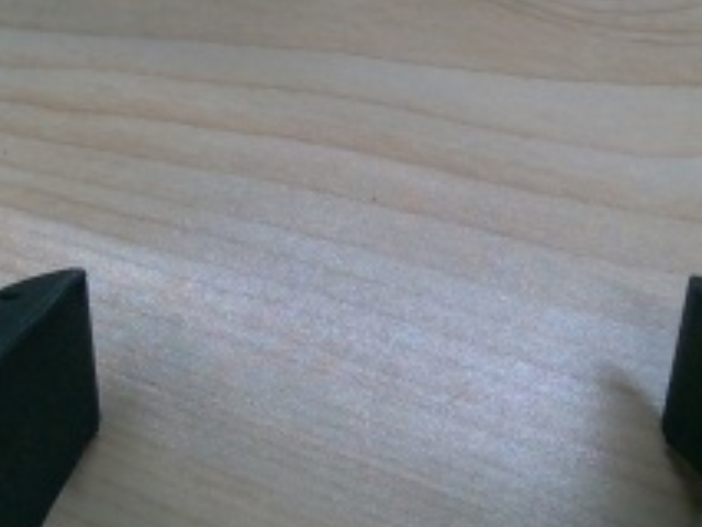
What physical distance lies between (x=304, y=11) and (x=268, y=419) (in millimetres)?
114

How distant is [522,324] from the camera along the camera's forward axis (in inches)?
5.84

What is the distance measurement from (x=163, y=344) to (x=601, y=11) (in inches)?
5.66

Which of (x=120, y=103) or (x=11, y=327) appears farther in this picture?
(x=120, y=103)

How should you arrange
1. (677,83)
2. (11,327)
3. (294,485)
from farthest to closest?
(677,83)
(294,485)
(11,327)

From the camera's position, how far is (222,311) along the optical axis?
0.487ft

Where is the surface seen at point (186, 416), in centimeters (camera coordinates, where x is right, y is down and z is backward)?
(-3.2, 2.9, -13.7)

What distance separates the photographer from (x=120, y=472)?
0.131 meters

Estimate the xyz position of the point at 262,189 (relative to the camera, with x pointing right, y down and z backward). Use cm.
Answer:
(-2.1, -1.7, -16.4)

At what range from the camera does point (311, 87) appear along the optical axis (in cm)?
18.0

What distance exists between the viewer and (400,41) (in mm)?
188

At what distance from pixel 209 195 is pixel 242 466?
0.063m

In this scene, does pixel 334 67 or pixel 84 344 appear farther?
pixel 334 67

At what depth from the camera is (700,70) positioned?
185mm

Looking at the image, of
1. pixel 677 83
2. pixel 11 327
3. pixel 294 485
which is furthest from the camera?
pixel 677 83

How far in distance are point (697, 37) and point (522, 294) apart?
3.70 inches

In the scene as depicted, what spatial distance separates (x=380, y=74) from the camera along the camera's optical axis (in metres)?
0.182

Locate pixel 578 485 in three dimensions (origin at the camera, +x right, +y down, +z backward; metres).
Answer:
(0.041, 0.041, -0.133)

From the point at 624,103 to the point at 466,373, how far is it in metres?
0.083

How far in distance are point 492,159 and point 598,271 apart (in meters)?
0.035

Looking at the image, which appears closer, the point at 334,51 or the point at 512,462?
the point at 512,462

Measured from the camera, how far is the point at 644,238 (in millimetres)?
159

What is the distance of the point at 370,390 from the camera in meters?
0.140
